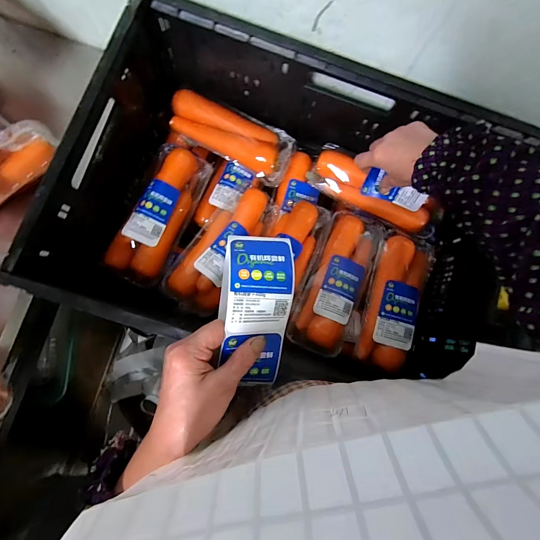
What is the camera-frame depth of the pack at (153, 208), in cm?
49.5
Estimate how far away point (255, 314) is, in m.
0.275
